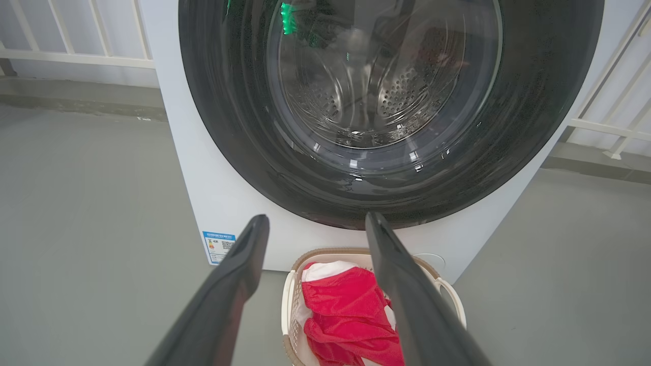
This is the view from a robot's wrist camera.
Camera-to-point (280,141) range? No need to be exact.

14 in

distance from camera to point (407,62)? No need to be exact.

13 in

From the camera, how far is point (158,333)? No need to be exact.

18 in

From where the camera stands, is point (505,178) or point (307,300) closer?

Point (505,178)

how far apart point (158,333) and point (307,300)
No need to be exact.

12 in

